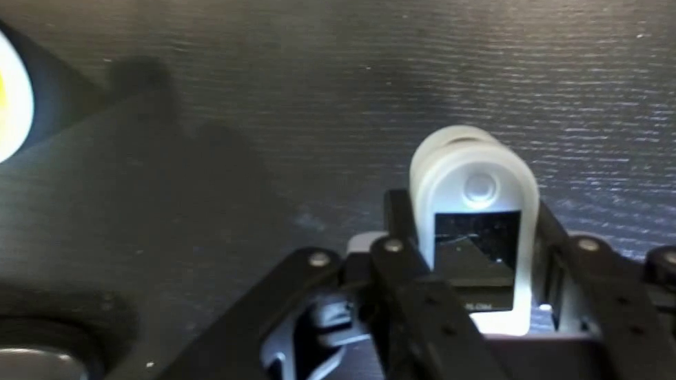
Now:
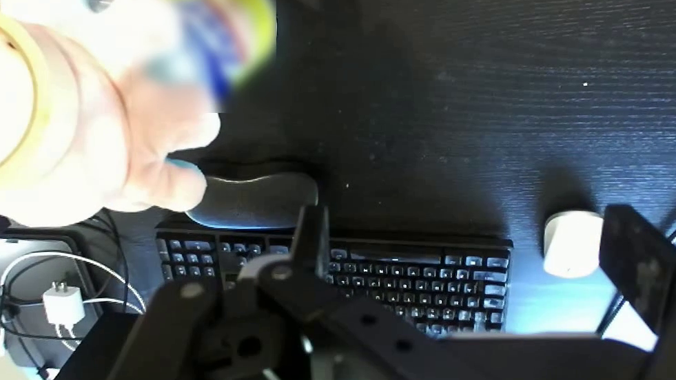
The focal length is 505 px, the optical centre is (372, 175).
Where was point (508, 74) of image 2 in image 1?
hidden
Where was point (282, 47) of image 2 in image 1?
[41, 138]
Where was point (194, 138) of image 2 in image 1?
out of view
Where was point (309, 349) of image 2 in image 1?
on the gripper
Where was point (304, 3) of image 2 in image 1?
[79, 71]
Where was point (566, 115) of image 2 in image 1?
hidden
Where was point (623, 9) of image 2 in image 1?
[588, 158]
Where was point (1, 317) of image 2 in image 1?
out of view
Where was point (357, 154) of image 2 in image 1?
[166, 319]
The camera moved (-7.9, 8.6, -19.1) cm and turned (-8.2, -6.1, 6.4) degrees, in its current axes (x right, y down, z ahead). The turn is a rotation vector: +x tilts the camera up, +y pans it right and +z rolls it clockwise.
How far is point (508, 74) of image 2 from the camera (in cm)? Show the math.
Match in image 1: hidden, so can't triangulate
Estimated depth ≈ 50.3 cm
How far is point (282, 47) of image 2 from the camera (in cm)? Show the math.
Match in image 1: (41, 138)
Lens distortion: small
Without the rotation = (41, 138) rotated by (8.2, 6.1, -6.4) degrees = (103, 102)
Parallax in x = 103 - 282 = -179 px
Pixels from centre = 103 - 372 = -269 px
Depth = (focal length · move right - pixels from centre · move ahead) / parallax = (505 · (-7.9) - (-269) · (-19.1)) / (-179) = (-3989.5 - 5137.9) / (-179) = -9127.4 / (-179) = 51.0 cm
